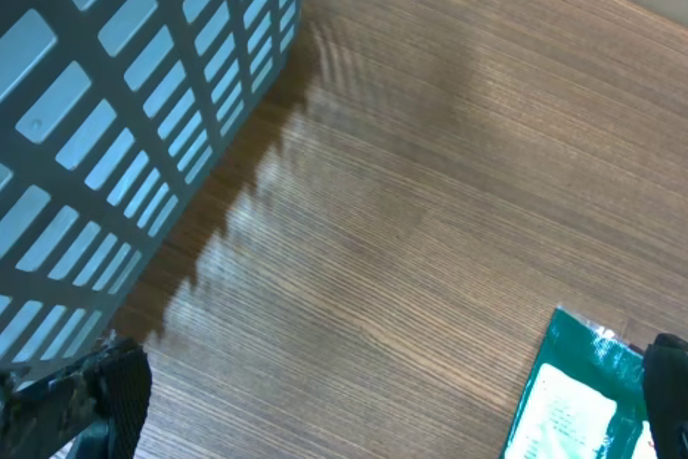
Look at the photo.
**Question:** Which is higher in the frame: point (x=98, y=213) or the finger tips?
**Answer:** Point (x=98, y=213).

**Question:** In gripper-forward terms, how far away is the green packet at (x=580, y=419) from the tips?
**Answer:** About 5.4 inches.

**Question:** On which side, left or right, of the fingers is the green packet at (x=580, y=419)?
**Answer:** Right.

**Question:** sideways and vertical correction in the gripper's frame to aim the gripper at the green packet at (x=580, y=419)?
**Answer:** 4.5 inches right / 7.4 inches down.

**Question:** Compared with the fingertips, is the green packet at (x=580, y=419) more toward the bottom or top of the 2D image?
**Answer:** Bottom.

